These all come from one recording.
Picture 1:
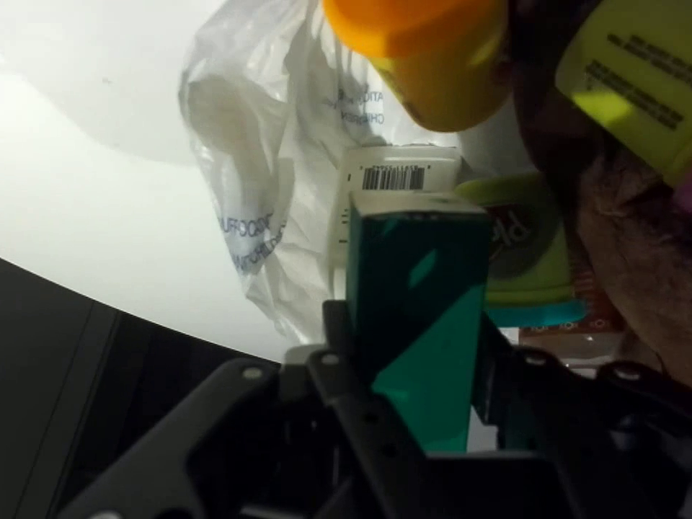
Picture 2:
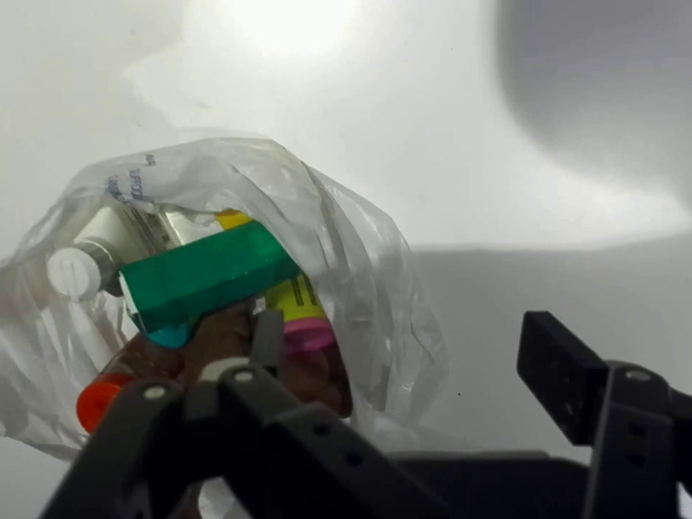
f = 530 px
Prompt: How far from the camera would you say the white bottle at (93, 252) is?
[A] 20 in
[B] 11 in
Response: B

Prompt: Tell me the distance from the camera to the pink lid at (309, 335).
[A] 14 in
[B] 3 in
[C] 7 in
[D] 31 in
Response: A

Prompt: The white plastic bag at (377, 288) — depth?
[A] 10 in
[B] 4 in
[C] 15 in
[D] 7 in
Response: C

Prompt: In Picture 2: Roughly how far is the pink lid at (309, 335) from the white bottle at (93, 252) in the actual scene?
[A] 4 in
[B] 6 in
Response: B

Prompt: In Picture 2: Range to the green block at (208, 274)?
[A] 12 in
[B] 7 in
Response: A

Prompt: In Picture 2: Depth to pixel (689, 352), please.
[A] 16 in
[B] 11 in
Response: A

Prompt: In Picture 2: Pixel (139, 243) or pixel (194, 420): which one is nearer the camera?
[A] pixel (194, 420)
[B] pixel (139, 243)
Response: A

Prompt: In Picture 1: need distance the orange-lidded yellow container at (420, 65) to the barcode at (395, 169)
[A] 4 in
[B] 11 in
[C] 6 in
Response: A

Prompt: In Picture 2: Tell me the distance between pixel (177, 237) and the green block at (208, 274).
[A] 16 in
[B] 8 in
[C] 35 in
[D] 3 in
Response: D

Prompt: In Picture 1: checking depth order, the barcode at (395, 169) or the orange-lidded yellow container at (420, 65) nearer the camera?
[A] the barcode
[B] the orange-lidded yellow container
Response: B

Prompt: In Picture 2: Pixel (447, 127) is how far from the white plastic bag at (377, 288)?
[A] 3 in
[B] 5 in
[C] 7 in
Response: B

